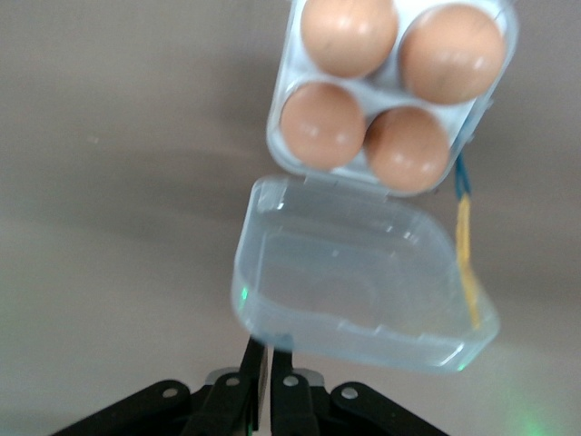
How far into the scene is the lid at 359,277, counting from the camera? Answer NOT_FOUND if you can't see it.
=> The depth is 25.3 cm.
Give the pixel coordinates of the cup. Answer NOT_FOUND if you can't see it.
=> NOT_FOUND
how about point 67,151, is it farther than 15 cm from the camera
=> Yes
